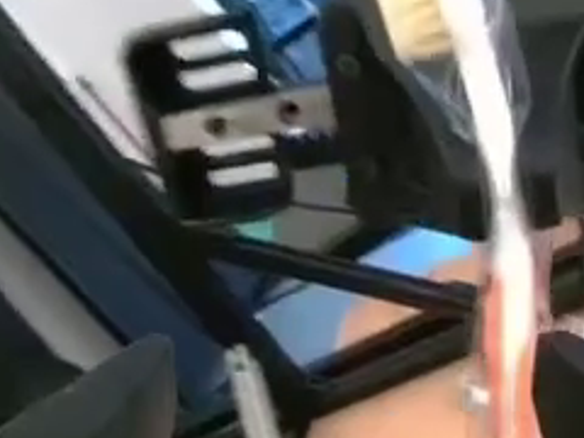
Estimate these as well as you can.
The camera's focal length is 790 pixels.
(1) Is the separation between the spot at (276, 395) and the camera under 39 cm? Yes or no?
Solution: no
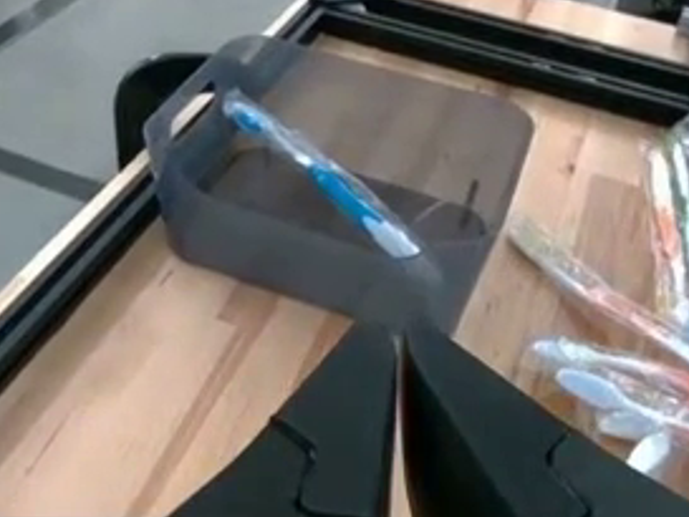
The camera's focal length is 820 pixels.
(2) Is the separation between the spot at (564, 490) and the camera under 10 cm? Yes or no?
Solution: yes
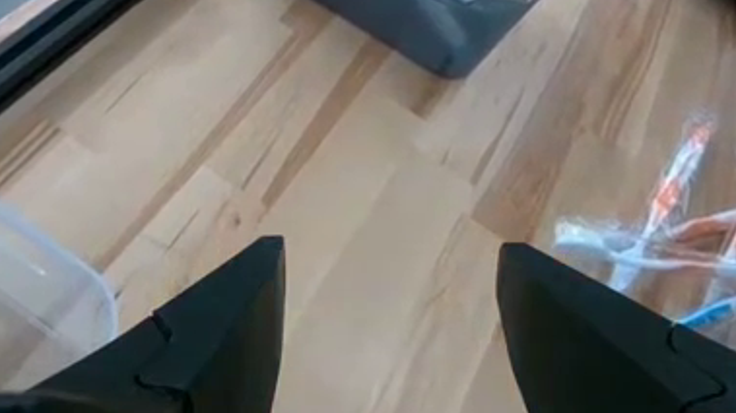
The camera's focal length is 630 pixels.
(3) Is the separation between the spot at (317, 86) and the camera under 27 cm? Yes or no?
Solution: no
